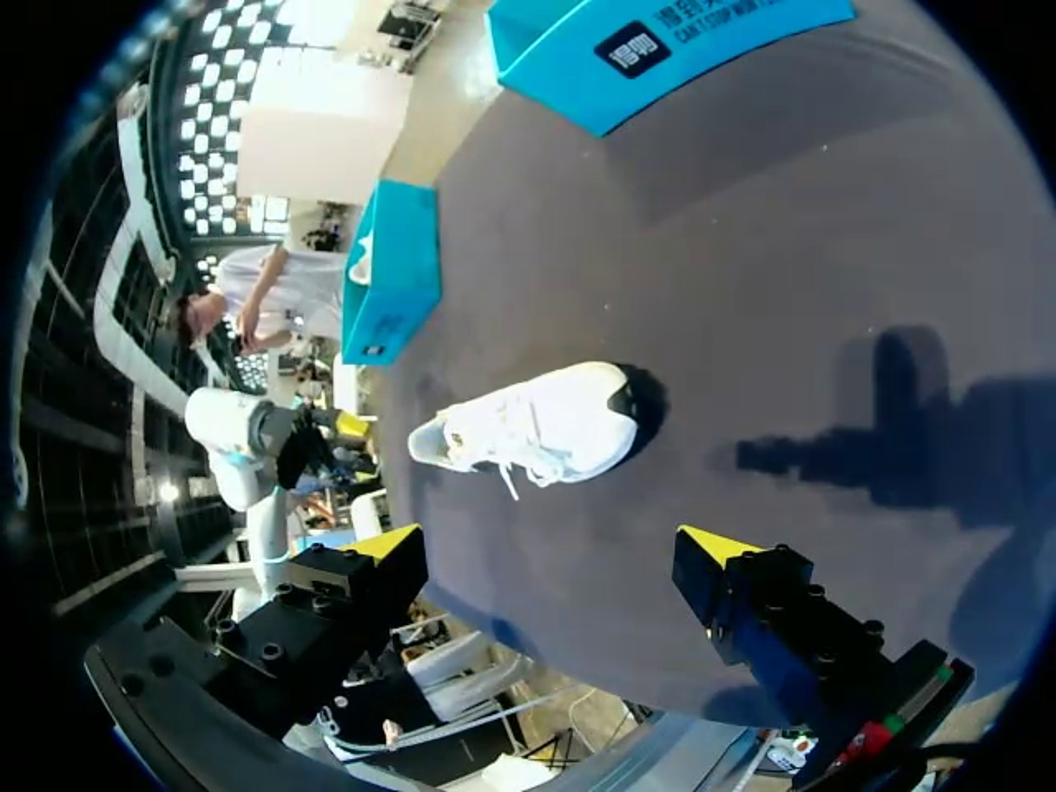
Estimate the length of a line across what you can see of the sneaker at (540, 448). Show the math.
Physical size ≈ 9.5 cm
Endpoints: (519, 384), (553, 484)
Apparent size = √((553 - 519)² + (484 - 384)²) = 106 px
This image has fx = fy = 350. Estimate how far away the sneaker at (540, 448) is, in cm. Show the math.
Depth = focal length · physical size / apparent size = 350 · 9.5 / 106 = 31.4 cm
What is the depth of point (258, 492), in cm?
43.3
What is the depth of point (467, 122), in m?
2.333
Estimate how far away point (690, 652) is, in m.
0.253
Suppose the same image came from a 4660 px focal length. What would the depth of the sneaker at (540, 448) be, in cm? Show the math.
Depth = focal length · physical size / apparent size = 4660 · 9.5 / 106 = 417.6 cm
